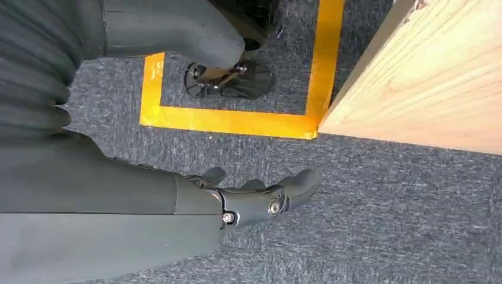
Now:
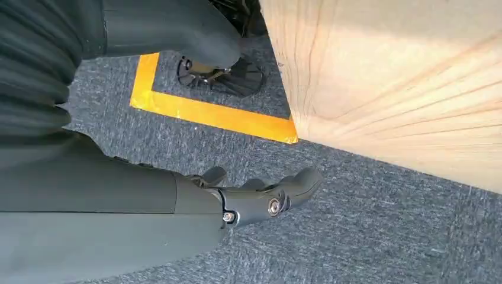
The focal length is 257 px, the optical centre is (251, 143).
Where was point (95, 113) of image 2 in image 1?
[105, 136]
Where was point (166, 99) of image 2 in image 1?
[176, 112]
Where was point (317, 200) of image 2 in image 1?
[346, 193]
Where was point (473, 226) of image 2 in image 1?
out of view
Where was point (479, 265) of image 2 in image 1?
out of view
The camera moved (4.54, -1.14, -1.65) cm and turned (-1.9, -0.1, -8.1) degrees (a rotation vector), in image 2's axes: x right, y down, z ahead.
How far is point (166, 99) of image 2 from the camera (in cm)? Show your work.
Match in image 1: (176, 112)
Lens distortion: small
Corrected for the turn = (176, 112) rotated by (1.9, 0.1, 8.1) degrees = (182, 93)
Disparity in x = 182 - 166 = 16 px
Pixels from centre = 182 - 251 = -69 px
Depth = (focal length × move right - pixels from centre × move ahead) / disparity = (257 × 4.54 - (-69) × (-1.65)) / 16 = (1166.78 - 113.85) / 16 = 1052.93 / 16 = 65.8 cm
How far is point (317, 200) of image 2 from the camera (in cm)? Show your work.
Match in image 1: (346, 193)
Lens distortion: small
Corrected for the turn = (346, 193) rotated by (1.9, 0.1, 8.1) degrees = (339, 197)
Disparity in x = 339 - 317 = 22 px
Pixels from centre = 339 - 251 = 88 px
Depth = (focal length × move right - pixels from centre × move ahead) / disparity = (257 × 4.54 - 88 × (-1.65)) / 22 = (1166.78 - (-145.2)) / 22 = 1311.98 / 22 = 59.6 cm
